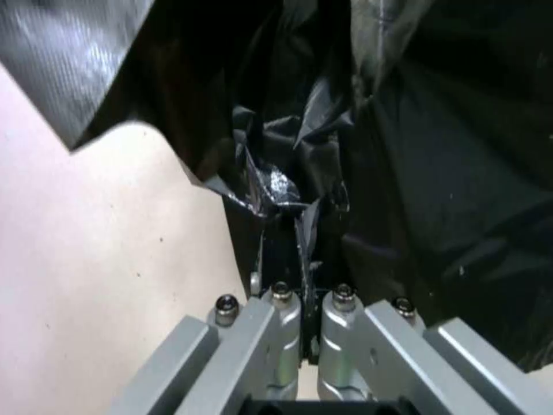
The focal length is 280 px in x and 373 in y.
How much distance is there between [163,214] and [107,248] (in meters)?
0.10

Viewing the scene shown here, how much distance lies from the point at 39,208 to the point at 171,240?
0.646ft

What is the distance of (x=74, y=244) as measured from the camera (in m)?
0.38

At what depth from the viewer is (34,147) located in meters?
0.35

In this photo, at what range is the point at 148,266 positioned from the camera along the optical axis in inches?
14.76

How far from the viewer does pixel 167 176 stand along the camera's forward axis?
1.083ft

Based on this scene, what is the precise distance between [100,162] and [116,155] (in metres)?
0.03

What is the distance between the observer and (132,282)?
0.39 meters

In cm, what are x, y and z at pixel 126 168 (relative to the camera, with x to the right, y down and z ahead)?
(-18.3, -3.7, 33.9)

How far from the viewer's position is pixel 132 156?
332 mm

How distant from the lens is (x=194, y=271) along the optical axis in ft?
1.17

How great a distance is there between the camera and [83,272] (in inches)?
15.34

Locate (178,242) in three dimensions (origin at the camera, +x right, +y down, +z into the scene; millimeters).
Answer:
(-125, 32, 354)

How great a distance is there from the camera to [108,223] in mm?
368

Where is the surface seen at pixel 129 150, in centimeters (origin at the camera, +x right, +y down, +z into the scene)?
(-17.4, -5.2, 33.0)

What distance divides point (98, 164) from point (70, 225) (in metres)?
0.09

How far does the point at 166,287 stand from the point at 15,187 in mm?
229

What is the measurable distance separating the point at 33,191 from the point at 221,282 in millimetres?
275
